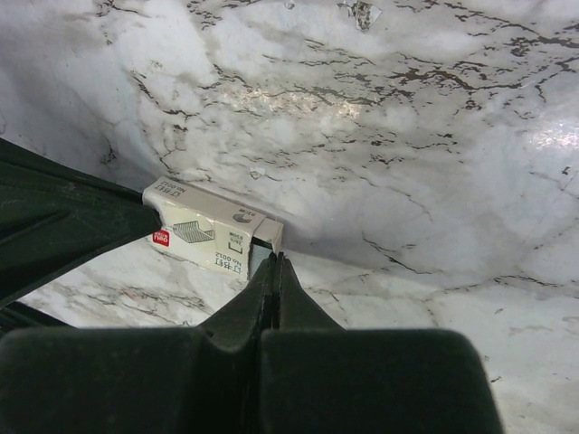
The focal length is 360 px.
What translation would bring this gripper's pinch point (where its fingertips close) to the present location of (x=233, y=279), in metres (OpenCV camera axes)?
(-0.025, 0.013, 0.041)

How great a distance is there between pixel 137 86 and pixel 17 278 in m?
0.092

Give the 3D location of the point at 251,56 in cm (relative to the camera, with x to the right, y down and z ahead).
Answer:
(-1.3, -5.4, 11.8)

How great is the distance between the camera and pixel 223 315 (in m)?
0.088

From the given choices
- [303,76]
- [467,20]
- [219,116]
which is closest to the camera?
[467,20]

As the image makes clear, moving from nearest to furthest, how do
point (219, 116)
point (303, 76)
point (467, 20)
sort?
1. point (467, 20)
2. point (303, 76)
3. point (219, 116)

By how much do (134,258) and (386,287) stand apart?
0.154 m

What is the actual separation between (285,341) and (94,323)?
329 millimetres

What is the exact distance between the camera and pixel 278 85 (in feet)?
0.393

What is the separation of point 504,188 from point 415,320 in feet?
0.234

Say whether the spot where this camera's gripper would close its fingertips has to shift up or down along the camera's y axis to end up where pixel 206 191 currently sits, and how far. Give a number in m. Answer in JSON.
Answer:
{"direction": "up", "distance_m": 0.032}

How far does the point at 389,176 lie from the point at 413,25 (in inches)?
1.83

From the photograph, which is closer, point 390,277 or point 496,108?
point 496,108

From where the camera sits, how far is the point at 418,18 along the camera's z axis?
94mm

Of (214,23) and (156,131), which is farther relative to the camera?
(156,131)

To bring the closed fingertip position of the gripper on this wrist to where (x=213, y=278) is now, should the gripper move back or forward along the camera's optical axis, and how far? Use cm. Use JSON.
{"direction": "forward", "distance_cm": 4.8}

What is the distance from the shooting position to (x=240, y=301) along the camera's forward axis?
0.097 metres

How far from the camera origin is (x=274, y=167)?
139mm

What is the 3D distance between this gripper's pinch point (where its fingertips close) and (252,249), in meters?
0.012

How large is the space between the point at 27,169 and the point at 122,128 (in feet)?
0.138

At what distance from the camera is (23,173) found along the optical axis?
13.0 cm

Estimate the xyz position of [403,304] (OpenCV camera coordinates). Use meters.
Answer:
(0.048, 0.037, 0.152)

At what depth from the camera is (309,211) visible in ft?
0.473

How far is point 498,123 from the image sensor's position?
100mm

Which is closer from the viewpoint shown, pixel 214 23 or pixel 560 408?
pixel 214 23

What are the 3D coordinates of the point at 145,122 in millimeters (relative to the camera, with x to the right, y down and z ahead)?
(-63, -42, 153)

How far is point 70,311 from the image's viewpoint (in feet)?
1.031
